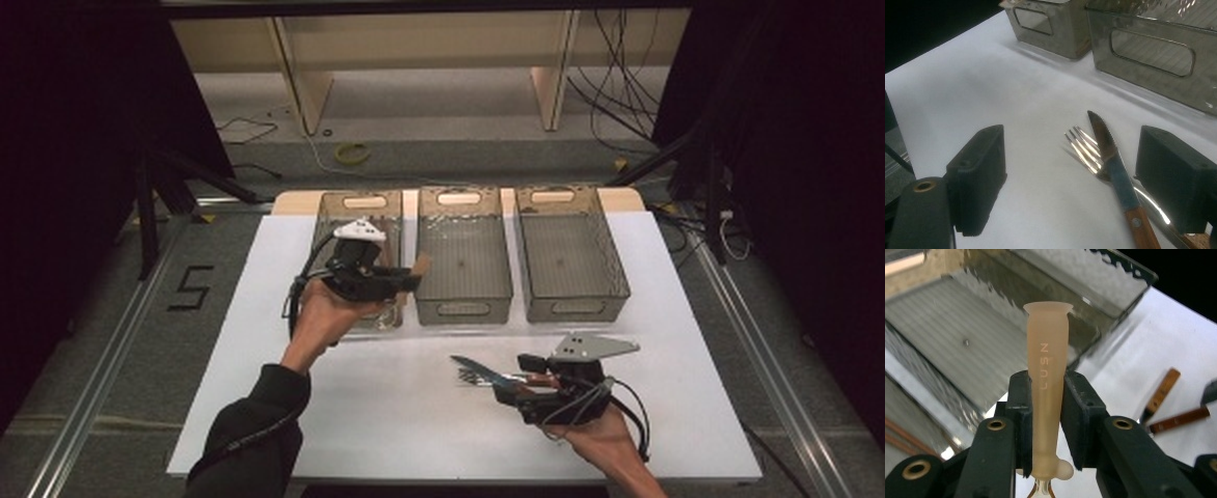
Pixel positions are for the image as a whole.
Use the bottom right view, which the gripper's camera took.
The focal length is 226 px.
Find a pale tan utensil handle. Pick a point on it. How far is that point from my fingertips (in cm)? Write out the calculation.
Where the fingertips would meet: at (1046, 388), depth ≈ 11.4 cm
Pale tan utensil handle: at (1046, 373), depth ≈ 8.5 cm
Ahead = object depth - fingertip depth = 8.5 - 11.4 = -2.9 cm
Right of the fingertips ≈ -0.2 cm
Down from the fingertips ≈ -0.7 cm
Total distance = √(ahead² + right² + down²) = √((-2.9)² + (-0.2)² + (-0.7)²) = 3.0 cm
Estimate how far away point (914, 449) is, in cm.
20.8
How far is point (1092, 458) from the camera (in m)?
0.08
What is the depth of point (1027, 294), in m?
0.28
